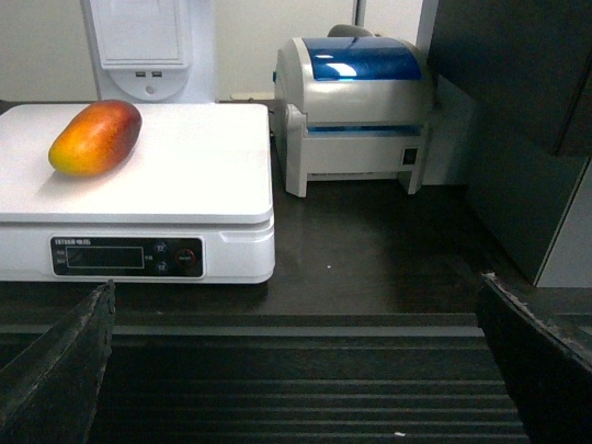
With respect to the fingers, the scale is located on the left.
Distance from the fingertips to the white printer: 44 cm.
